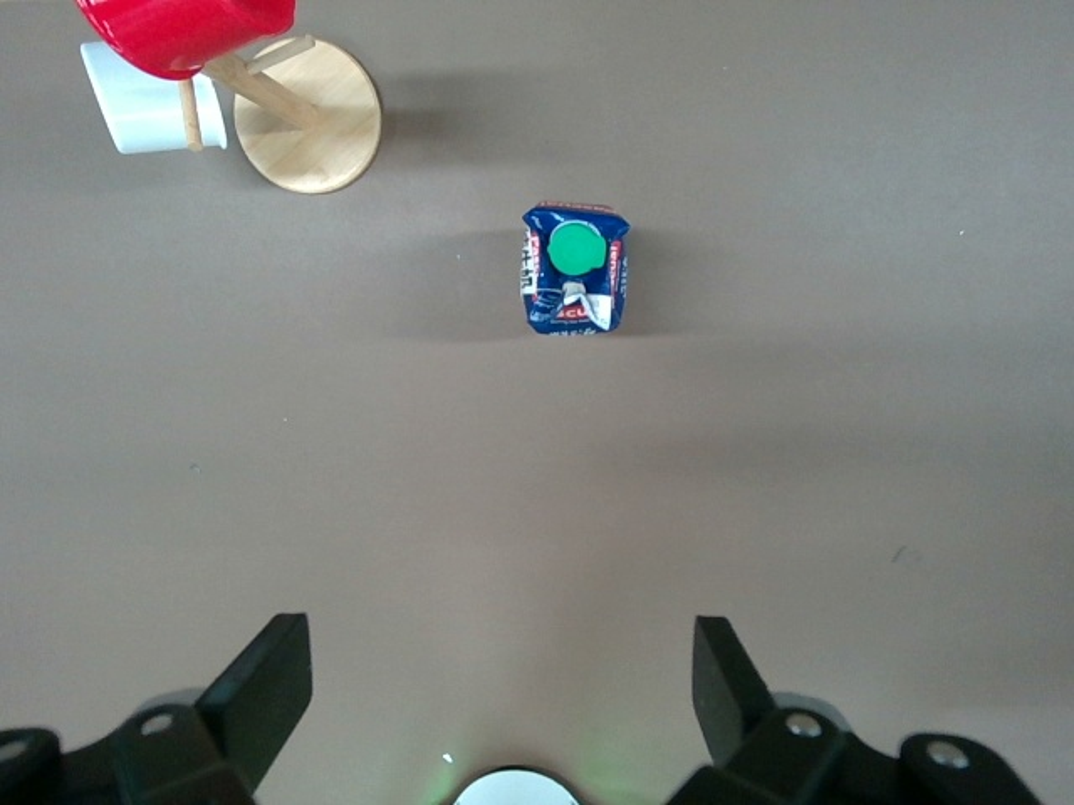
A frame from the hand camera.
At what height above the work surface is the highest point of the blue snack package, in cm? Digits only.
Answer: 19.2
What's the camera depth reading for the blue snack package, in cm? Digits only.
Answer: 40.1
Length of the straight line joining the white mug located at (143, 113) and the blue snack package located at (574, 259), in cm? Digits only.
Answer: 27.4
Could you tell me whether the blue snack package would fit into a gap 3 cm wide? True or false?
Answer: false
